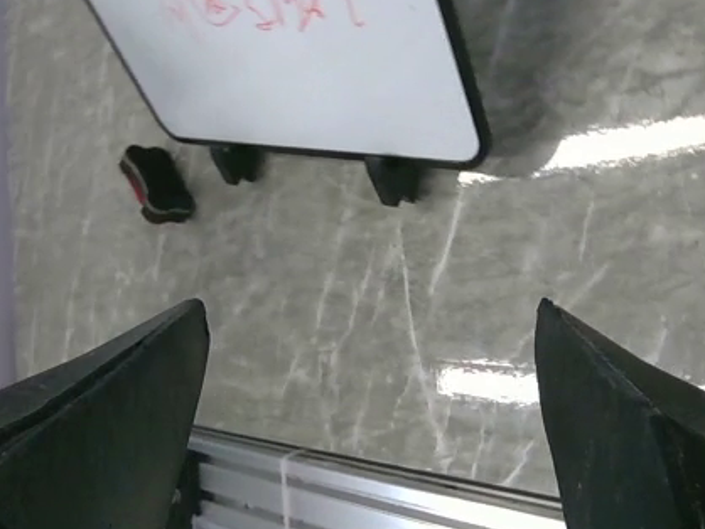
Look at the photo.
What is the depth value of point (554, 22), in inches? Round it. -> It's roughly 13 inches from the lens.
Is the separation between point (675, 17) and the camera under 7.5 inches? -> Nope.
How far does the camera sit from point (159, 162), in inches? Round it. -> I'd say 21 inches.
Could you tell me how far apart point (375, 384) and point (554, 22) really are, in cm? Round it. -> 24 centimeters or so.
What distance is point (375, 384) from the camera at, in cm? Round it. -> It's 42 centimeters away.
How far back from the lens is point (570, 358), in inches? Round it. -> Its depth is about 5 inches.
